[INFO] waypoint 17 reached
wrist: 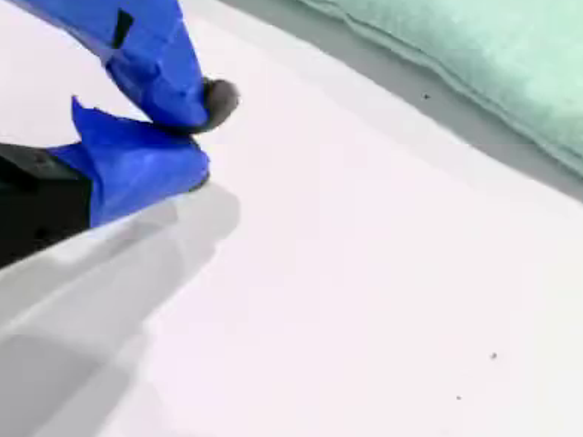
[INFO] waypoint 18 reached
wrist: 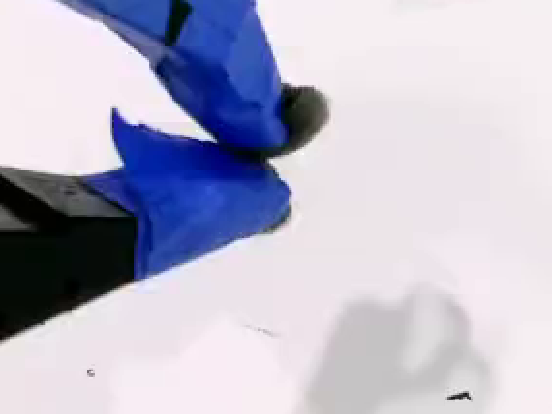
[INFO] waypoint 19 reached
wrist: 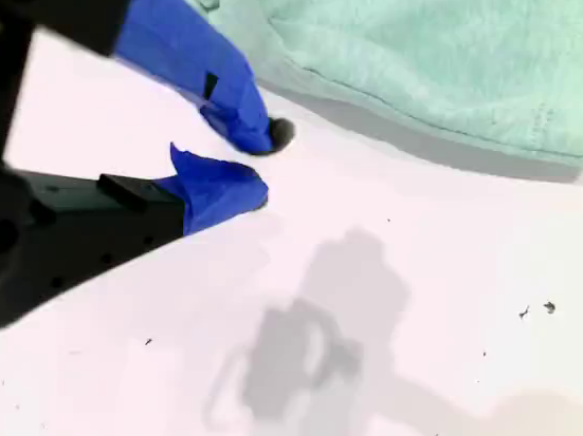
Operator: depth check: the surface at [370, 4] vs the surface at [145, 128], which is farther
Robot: the surface at [145, 128]
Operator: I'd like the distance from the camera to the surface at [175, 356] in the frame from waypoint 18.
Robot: 0.199 m
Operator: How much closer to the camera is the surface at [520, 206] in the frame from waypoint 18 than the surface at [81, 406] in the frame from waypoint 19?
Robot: 0.081 m
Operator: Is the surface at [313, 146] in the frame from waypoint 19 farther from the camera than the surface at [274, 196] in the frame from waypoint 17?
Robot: yep
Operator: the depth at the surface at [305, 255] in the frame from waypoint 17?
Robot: 0.139 m
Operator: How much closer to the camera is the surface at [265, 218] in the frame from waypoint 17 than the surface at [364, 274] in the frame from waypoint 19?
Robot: 0.032 m
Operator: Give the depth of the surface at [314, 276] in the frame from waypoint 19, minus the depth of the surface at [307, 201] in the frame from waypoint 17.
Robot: 0.041 m
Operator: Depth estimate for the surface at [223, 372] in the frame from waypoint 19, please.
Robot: 0.199 m
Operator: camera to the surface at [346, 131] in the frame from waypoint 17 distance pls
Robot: 0.151 m
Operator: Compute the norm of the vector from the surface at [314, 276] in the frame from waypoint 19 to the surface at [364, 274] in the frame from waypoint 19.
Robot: 0.022 m
